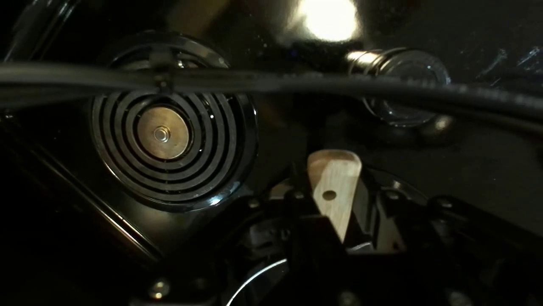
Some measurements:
the surface at column 487, row 37 depth (from camera) (mm) = 261
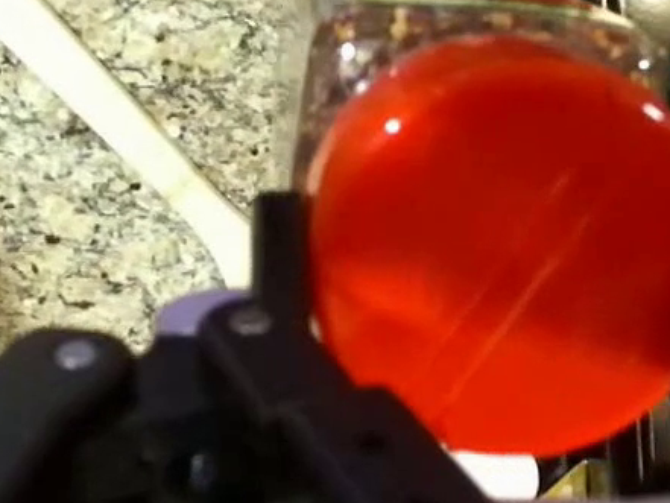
the surface at column 664, row 15 depth (from camera) (mm) = 440
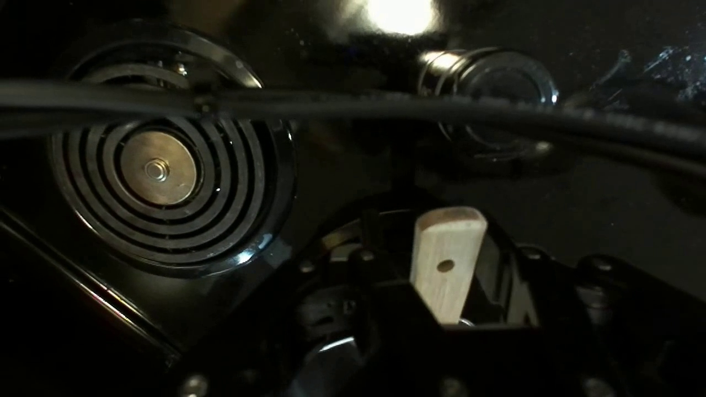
the surface at column 173, row 338 depth (from camera) (mm) = 345
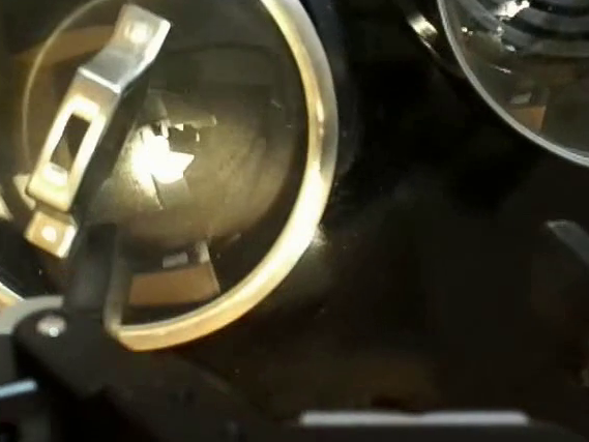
the surface at column 263, row 96 depth (from camera) (mm) = 306
